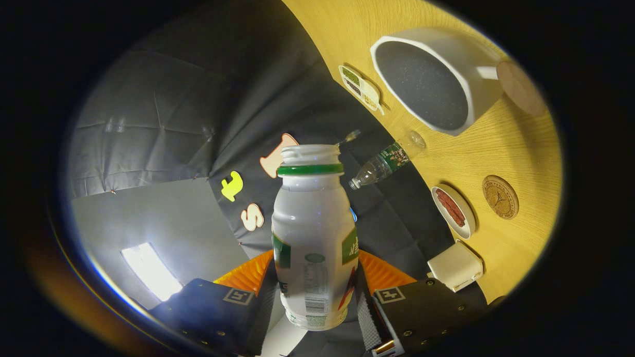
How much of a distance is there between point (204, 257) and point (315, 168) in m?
1.62

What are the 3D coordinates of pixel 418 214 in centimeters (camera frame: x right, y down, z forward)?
(43.6, 17.6, 62.4)

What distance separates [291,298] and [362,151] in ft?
2.31

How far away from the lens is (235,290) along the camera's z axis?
0.198ft

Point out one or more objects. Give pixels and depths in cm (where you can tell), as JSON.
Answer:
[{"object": "divided snack dish", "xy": [362, 88], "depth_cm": 39.5}, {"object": "white angular cup", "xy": [426, 86]}, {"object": "white juice bottle", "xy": [313, 233], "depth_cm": 8.4}, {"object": "clear plastic water bottle", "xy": [388, 160]}, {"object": "white box", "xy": [456, 266]}, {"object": "wooden table", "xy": [504, 145]}]

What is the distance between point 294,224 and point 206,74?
749 millimetres

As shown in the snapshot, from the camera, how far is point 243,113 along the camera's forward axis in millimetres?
791

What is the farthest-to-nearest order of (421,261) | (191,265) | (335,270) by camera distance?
(191,265)
(421,261)
(335,270)

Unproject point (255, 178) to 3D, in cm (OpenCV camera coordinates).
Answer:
(-38.4, -0.2, 99.7)

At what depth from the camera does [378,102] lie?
0.38 metres

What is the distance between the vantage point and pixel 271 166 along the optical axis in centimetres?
93.1

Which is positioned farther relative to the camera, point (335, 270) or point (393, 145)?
point (393, 145)

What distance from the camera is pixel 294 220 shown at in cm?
8.7

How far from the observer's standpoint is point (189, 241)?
106.7 cm

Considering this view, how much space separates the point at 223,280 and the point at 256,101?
892mm

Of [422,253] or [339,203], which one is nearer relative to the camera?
[339,203]

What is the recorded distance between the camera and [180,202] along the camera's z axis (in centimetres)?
113.7

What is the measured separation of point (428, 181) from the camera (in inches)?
17.97
